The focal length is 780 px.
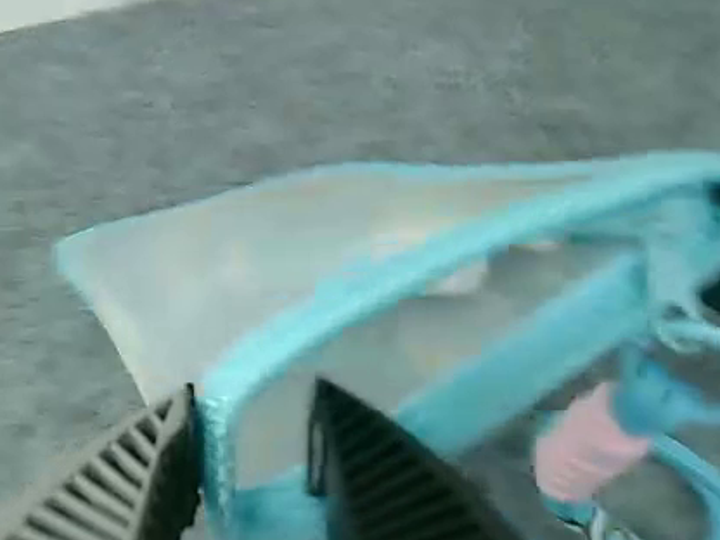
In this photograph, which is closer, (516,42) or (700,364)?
(700,364)

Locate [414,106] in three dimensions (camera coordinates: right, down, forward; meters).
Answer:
(0.022, -0.066, 0.321)

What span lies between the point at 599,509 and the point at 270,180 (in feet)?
0.523

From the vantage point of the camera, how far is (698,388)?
246 millimetres

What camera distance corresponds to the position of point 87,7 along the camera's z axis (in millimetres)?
390

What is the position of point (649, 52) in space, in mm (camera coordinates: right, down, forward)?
(118, -89, 334)

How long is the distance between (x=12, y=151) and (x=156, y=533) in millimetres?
262

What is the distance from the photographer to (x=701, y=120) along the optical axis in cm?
31.0

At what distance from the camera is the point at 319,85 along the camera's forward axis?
33.2 cm

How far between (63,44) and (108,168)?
9.1 cm

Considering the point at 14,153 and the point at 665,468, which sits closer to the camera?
the point at 665,468

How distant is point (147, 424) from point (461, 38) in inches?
10.72

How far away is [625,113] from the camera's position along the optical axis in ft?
1.030

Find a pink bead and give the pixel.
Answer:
[584, 445]

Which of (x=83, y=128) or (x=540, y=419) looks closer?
(x=540, y=419)

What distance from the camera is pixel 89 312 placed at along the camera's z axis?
0.874 ft

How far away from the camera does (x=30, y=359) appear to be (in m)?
0.256

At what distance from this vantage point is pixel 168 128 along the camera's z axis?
0.320m
